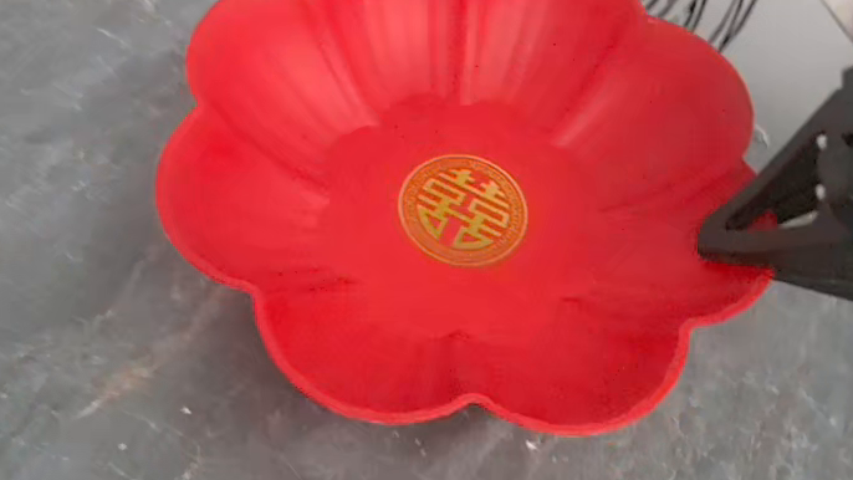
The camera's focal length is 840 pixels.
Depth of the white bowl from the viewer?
not visible
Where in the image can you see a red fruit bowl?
(x=415, y=44)
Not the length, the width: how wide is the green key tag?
not in the image
